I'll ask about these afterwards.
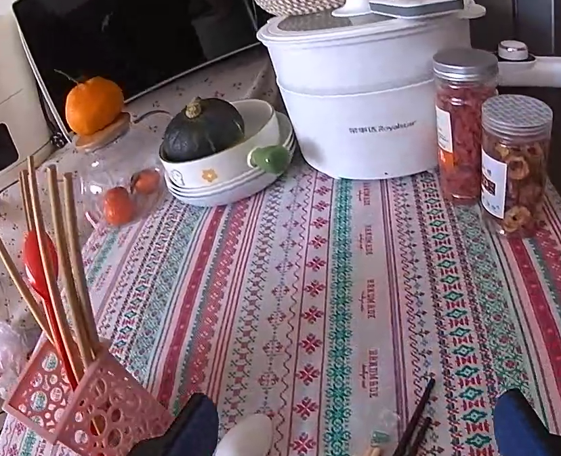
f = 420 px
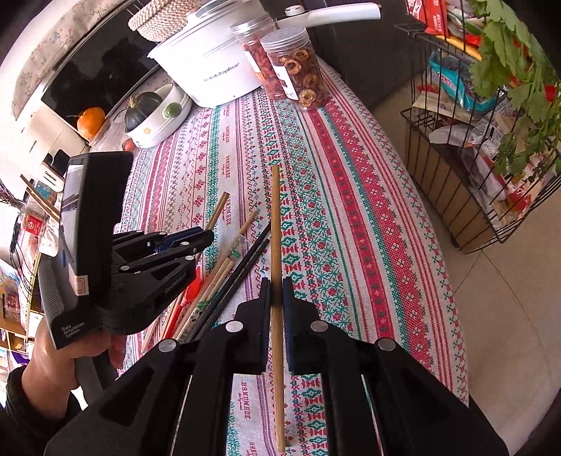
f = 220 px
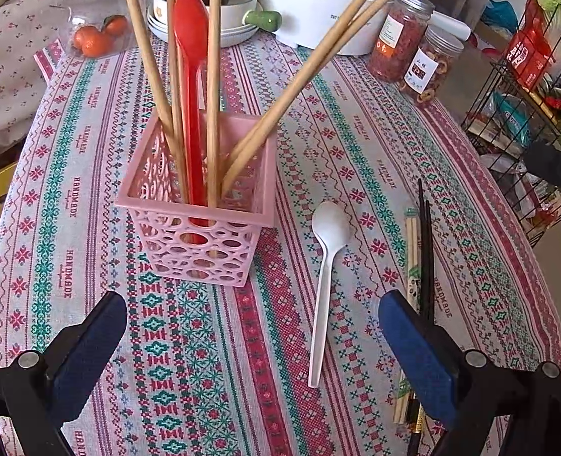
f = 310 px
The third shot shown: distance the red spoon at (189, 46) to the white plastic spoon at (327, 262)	0.186 m
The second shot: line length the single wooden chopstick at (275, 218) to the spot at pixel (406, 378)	0.122 m
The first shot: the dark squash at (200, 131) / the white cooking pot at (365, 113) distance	0.190 m
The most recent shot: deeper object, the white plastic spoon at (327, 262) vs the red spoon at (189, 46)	the white plastic spoon
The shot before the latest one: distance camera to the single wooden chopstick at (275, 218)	0.147 m
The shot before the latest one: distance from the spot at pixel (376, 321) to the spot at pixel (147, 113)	0.503 m
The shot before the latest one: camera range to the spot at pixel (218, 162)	0.297 m
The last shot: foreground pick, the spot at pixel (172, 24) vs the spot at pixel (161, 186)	the spot at pixel (172, 24)
